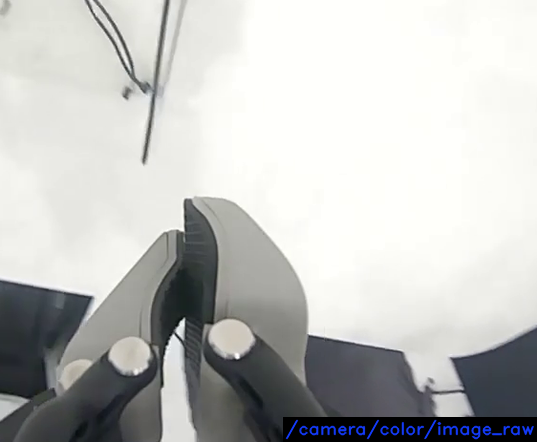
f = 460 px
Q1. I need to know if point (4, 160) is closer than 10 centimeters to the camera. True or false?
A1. false

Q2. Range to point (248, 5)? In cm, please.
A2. 18.3 centimeters

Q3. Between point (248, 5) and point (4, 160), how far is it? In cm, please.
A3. 14.1 centimeters

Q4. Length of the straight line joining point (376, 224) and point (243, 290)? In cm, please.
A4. 21.9 centimeters

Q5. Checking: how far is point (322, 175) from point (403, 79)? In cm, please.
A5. 6.4 centimeters

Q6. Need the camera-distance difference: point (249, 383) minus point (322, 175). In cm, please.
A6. -18.6 centimeters

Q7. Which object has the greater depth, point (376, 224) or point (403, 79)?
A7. point (376, 224)

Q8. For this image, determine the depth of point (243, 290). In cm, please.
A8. 10.2 centimeters

